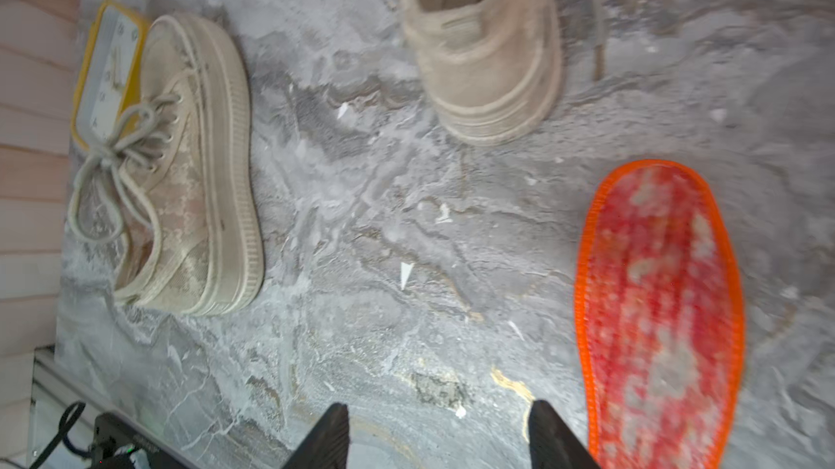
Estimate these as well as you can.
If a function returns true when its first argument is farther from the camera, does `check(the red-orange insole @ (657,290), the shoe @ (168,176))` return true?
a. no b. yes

a.

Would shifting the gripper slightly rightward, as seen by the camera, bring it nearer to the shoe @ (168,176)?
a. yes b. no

b.

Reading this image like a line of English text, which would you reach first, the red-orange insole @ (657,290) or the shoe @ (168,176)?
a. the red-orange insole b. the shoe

b.

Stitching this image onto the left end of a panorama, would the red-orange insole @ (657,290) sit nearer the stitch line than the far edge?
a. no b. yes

b.

